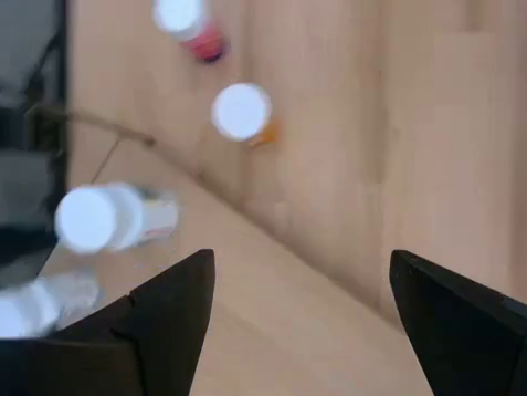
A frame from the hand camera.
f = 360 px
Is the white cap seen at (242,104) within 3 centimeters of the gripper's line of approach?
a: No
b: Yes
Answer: a
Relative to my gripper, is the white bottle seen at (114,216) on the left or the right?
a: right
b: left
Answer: b
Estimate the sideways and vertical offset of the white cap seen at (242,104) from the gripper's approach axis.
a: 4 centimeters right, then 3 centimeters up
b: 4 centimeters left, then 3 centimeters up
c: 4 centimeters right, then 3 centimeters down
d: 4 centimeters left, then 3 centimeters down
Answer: b
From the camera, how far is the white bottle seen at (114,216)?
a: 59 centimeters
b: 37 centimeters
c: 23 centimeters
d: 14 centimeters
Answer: c
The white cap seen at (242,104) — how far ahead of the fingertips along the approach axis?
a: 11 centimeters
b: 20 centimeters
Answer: b
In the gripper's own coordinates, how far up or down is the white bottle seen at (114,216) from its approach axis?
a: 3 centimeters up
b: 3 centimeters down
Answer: b
